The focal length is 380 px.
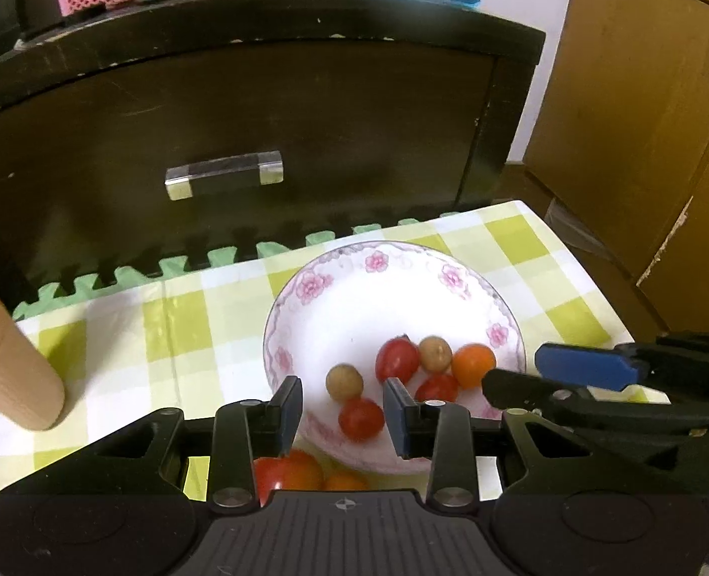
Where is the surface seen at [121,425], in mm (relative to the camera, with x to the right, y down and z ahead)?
(-166, 97, 217)

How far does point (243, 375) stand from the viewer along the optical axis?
0.844ft

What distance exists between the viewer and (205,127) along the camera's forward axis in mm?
242

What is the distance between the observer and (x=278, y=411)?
109 mm

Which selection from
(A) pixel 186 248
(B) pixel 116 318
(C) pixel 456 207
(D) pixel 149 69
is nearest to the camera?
(D) pixel 149 69

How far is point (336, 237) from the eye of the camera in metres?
0.366

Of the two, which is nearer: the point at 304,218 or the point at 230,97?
the point at 230,97

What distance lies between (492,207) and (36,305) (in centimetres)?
48.5

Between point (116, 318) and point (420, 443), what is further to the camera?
point (116, 318)

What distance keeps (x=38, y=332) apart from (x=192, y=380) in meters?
0.168

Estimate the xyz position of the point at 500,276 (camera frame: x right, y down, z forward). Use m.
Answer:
(0.138, -0.011, 0.338)

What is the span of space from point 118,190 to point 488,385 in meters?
0.292

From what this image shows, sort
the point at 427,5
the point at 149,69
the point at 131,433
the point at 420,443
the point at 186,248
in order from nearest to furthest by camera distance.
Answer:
the point at 131,433
the point at 420,443
the point at 149,69
the point at 427,5
the point at 186,248

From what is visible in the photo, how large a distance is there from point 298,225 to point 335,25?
18.2cm

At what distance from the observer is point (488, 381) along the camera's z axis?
161mm

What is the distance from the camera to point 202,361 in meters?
0.260

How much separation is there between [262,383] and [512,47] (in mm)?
341

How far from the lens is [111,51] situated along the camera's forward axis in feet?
0.557

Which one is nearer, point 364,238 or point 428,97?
point 428,97

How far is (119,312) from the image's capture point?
0.897ft

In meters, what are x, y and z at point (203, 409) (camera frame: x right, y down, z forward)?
(-0.105, 0.084, 0.237)

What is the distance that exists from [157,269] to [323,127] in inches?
7.71

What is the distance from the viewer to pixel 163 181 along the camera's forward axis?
261 millimetres
